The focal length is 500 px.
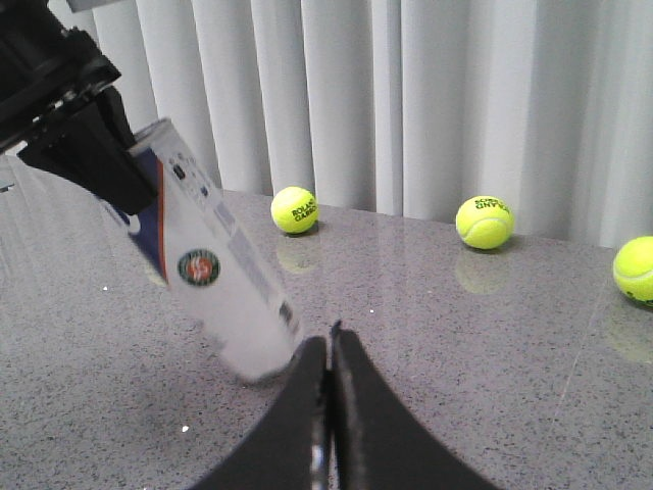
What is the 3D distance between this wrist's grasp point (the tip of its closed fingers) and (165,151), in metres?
0.259

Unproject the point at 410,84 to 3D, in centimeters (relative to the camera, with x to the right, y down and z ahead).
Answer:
(11.5, -19.7, 66.6)

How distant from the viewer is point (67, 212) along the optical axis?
2.961ft

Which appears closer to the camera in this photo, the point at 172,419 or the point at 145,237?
the point at 145,237

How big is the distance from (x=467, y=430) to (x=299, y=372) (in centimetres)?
30.9

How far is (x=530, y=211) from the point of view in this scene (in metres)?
0.653

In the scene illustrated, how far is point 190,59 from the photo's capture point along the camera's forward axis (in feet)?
2.895

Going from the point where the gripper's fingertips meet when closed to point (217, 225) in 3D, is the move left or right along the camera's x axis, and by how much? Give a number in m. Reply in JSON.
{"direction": "left", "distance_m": 0.079}

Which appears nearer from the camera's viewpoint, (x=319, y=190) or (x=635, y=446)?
(x=635, y=446)

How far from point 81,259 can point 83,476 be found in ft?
1.344

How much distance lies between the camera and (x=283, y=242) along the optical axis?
0.707 metres

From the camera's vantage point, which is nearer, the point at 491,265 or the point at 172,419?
the point at 172,419

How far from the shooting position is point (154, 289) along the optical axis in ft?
1.969

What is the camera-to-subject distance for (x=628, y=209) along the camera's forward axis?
593 millimetres

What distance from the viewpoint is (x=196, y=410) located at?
0.400 metres

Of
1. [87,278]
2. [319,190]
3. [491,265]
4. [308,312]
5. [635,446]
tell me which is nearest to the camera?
[635,446]

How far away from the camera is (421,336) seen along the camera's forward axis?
1.539ft

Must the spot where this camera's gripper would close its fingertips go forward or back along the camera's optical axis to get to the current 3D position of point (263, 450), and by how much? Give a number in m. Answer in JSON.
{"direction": "back", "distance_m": 0.046}

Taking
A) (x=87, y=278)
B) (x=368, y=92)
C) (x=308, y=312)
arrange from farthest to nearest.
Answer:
(x=368, y=92), (x=87, y=278), (x=308, y=312)

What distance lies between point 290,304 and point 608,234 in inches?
16.86

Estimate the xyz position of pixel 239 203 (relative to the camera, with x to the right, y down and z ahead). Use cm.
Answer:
(-14.8, -5.2, 88.2)

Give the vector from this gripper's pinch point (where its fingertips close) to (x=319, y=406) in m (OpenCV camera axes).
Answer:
(-0.004, -0.003, -0.033)

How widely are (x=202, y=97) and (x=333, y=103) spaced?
292mm

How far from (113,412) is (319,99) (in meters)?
0.511

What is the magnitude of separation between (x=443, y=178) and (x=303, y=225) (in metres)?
0.208

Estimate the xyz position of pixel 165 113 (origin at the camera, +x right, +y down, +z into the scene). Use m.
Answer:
(-0.300, -0.227, 0.962)

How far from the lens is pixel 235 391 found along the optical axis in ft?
1.368
